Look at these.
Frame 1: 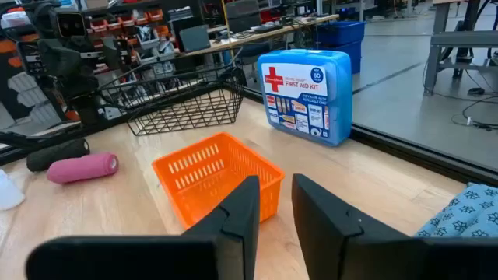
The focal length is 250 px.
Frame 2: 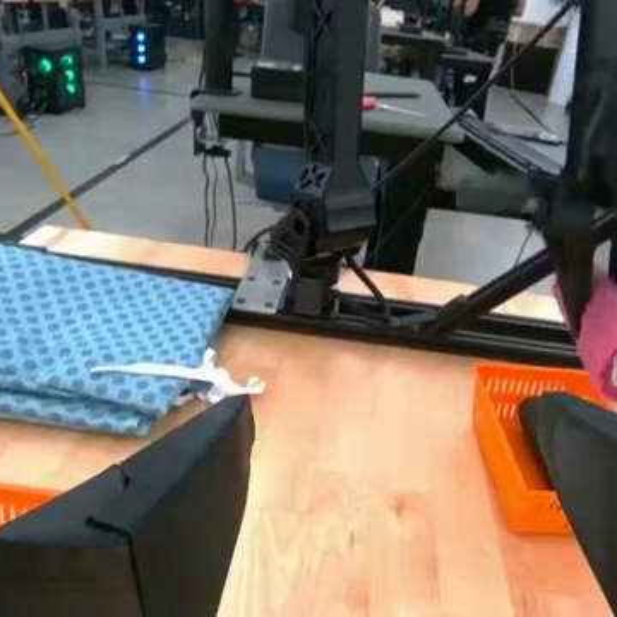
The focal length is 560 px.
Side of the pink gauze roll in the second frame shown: right.
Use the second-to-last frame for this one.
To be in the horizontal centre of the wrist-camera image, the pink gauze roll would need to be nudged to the right.
